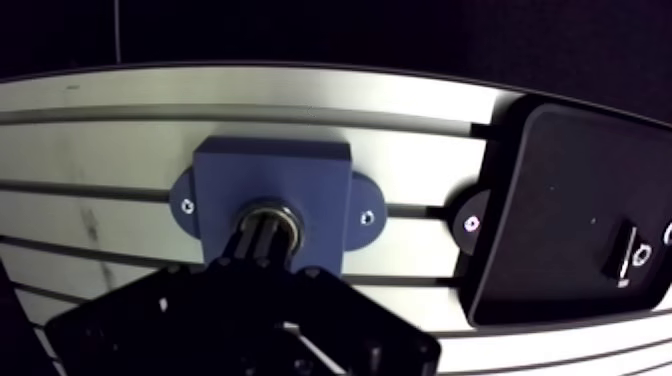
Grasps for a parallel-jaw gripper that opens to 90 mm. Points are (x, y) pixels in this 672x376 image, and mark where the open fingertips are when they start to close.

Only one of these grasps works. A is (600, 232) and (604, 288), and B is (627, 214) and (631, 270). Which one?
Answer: B

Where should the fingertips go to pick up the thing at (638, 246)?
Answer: [[605, 297], [651, 201]]

